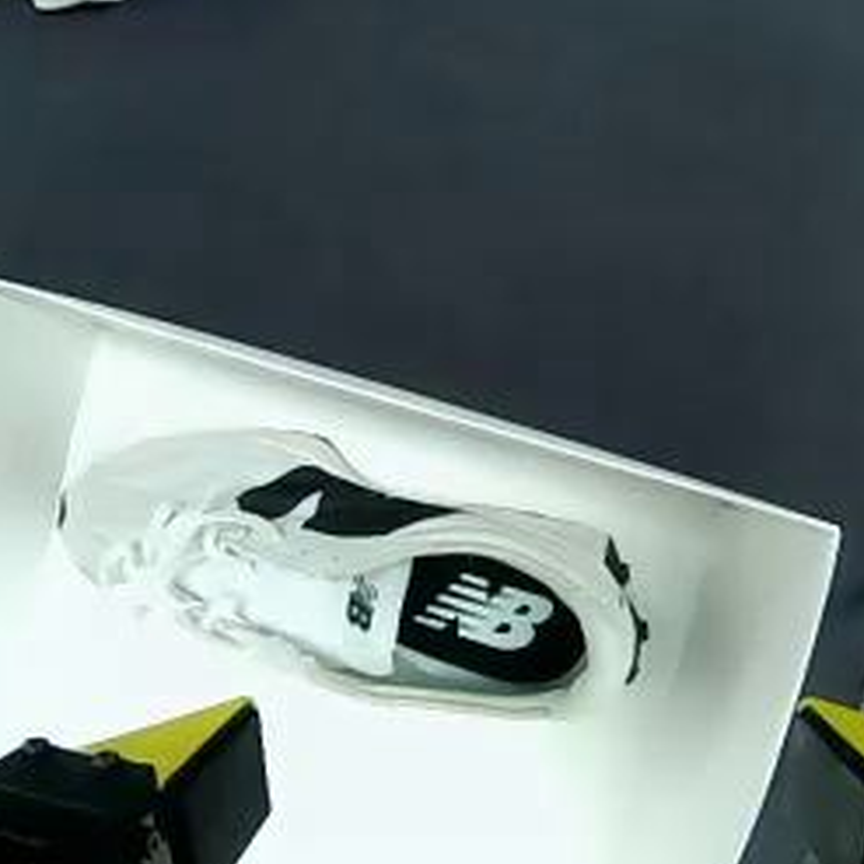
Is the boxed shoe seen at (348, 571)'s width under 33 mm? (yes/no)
no
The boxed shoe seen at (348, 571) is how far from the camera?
285 mm
